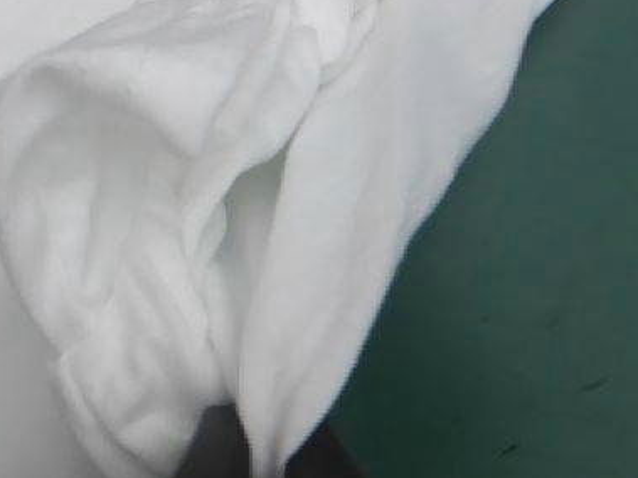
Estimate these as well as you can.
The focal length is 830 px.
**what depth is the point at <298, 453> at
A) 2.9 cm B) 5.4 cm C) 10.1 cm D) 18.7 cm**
C)

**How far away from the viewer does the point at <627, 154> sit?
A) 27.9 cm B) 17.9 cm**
A)

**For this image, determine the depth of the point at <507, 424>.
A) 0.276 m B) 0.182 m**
A)

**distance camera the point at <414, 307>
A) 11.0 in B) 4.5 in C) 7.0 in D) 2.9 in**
A)

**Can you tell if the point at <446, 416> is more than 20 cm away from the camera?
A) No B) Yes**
B)

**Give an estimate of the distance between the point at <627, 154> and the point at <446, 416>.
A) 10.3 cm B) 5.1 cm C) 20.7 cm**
A)

